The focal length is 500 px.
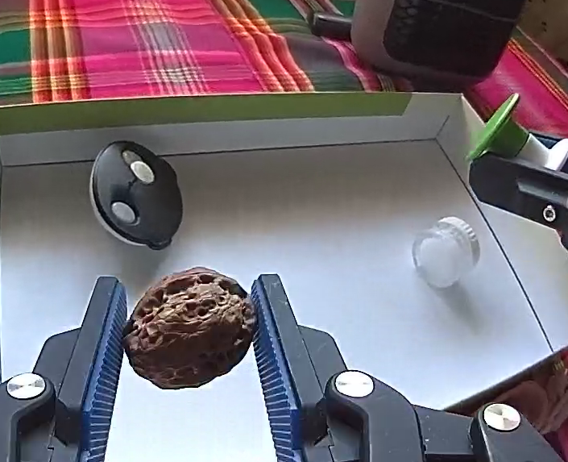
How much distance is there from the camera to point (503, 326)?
21.7cm

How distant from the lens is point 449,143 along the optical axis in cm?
27.2

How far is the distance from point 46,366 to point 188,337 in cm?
3.1

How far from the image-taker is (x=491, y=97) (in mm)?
345

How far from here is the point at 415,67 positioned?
30.6cm

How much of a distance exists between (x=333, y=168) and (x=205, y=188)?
0.07 m

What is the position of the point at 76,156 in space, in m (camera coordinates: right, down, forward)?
(-0.089, -0.031, 0.198)

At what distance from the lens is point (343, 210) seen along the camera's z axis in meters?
0.23

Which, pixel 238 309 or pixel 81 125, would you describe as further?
pixel 81 125

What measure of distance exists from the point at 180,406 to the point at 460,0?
0.883 feet

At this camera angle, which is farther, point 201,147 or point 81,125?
point 201,147

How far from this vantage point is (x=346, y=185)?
24.0 centimetres

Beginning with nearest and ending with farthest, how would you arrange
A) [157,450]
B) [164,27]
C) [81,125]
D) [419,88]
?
[157,450] → [81,125] → [164,27] → [419,88]

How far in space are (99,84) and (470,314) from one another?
8.49 inches

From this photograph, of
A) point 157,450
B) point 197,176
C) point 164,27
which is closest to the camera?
point 157,450

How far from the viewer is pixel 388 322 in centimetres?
20.2

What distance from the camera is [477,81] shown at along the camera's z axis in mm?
324

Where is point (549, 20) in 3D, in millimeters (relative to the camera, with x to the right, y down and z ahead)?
(434, -302, 650)

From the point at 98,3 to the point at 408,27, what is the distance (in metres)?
0.20

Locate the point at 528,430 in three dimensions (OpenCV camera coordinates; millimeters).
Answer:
(43, 35, 74)

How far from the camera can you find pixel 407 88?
12.27 inches

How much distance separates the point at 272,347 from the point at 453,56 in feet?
0.89

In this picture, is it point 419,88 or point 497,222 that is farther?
point 419,88
